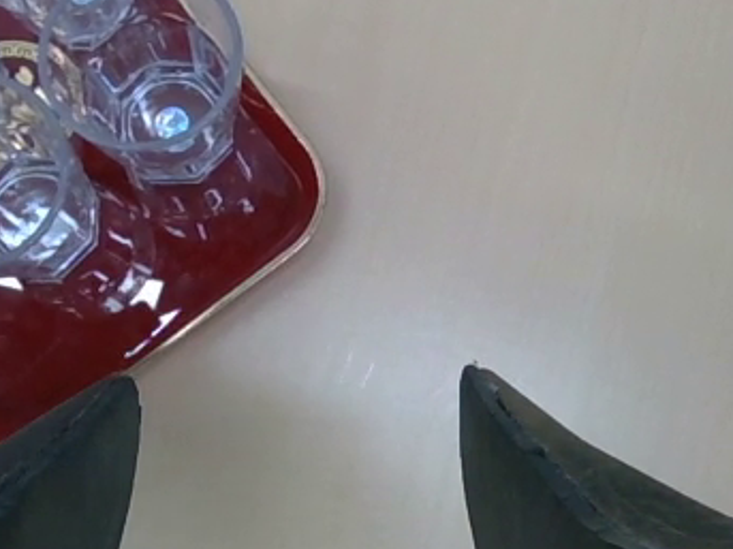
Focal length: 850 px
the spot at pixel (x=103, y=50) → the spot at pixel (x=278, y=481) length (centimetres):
17.5
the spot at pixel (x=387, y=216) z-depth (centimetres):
32.7
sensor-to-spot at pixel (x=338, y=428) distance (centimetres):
31.2
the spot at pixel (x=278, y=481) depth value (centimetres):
30.7
